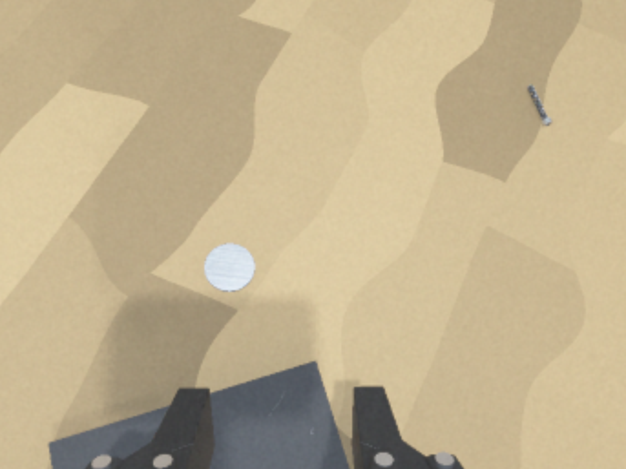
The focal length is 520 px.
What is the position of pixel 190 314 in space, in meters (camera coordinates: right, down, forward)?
(-0.047, 0.031, 0.203)

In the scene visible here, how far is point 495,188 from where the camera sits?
238mm

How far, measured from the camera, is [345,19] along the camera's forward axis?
263mm

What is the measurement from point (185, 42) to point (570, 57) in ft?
0.632

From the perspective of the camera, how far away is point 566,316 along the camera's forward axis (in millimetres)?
220

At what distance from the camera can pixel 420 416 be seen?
0.198 metres

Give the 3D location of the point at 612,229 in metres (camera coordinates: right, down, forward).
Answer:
(0.136, -0.002, 0.237)

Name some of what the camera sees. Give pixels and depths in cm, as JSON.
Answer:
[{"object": "bolt", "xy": [539, 106], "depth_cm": 25.3}, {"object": "coin", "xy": [229, 267], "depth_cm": 20.9}]

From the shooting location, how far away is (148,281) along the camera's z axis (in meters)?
0.206

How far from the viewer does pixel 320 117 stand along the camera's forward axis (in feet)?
0.792

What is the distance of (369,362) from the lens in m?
0.204

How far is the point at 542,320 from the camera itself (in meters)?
0.218

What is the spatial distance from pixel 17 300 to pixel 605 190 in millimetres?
256

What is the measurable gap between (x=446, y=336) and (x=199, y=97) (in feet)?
0.490
